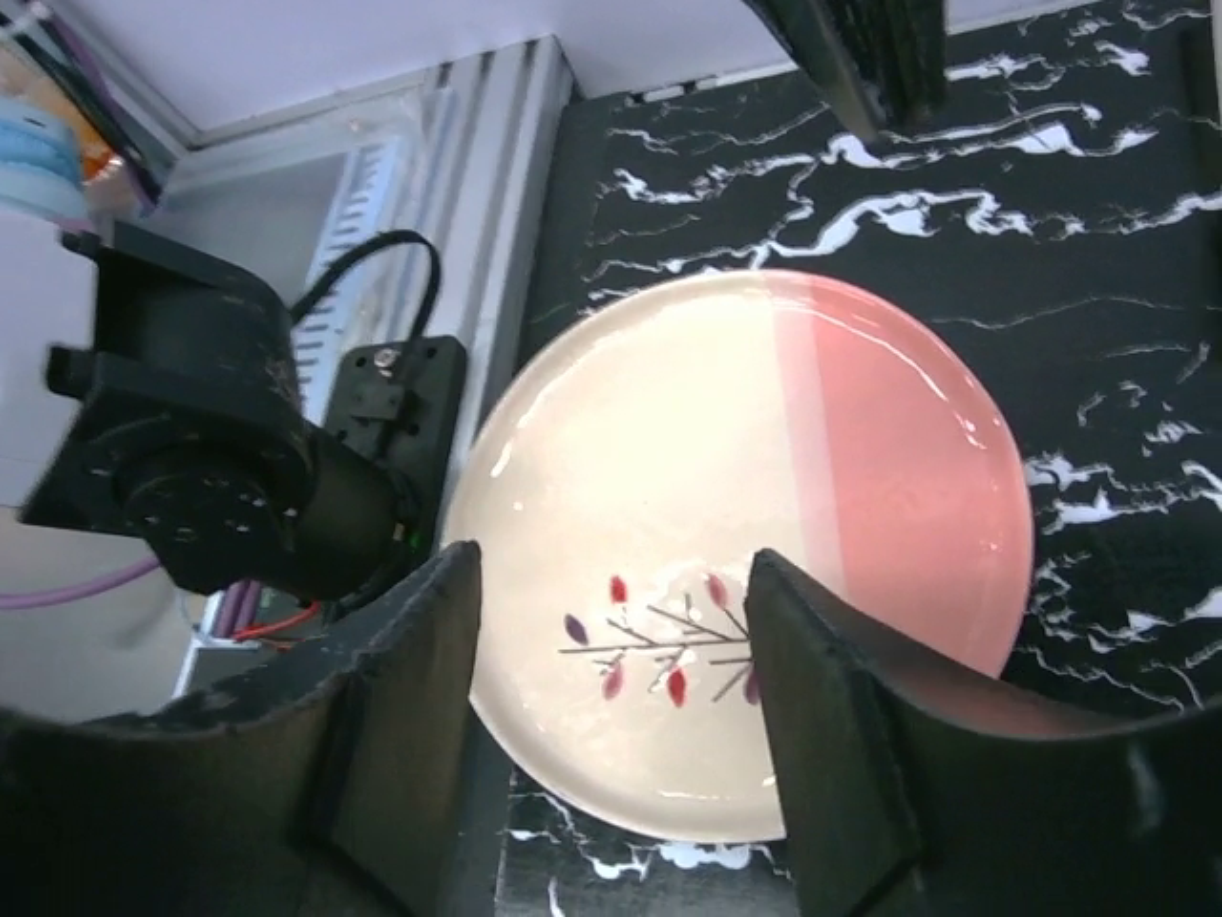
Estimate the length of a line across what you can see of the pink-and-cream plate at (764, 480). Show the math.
Actual span ≈ 20.8 cm
Edges: (484, 724), (966, 368)
Span in the image = √((966 - 484)² + (724 - 368)²) = 599 px
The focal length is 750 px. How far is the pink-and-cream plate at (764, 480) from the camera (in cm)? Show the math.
Distance from the camera = focal length · actual span / span in the image = 750 · 20.8 / 599 = 26.0 cm
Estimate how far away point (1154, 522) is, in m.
0.229
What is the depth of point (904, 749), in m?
0.067
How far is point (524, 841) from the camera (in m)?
0.255
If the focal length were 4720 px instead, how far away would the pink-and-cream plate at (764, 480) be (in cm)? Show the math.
Distance from the camera = focal length · actual span / span in the image = 4720 · 20.8 / 599 = 163.9 cm
